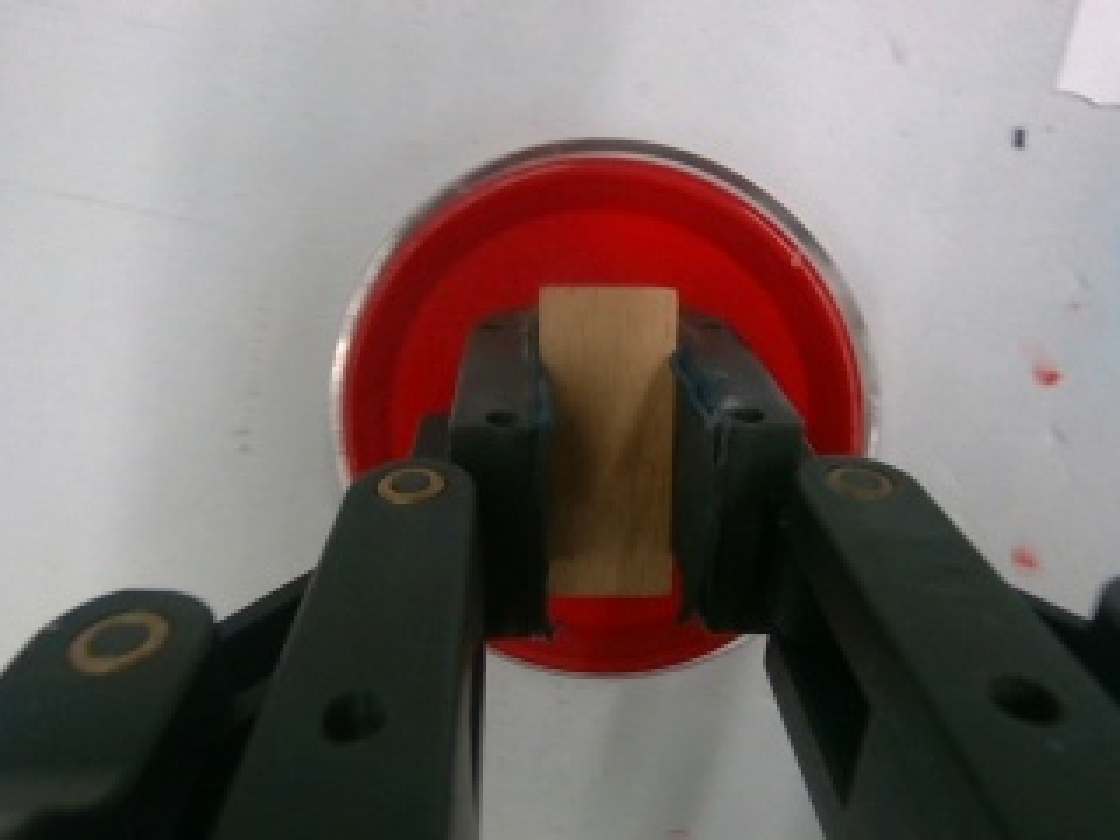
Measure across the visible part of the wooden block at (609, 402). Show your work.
True size ≈ 3.9 cm
Opposite edges: (609, 288), (609, 593)
Size in the image = 593 - 288 = 305 px
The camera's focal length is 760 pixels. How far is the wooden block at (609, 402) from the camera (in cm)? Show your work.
Distance = focal length × true size / size in the image = 760 × 3.9 / 305 = 9.7 cm
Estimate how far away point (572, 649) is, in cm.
11.7
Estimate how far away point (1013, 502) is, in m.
0.12
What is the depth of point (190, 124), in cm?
12.5
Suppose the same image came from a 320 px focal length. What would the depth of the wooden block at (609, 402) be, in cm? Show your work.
Distance = focal length × true size / size in the image = 320 × 3.9 / 305 = 4.1 cm
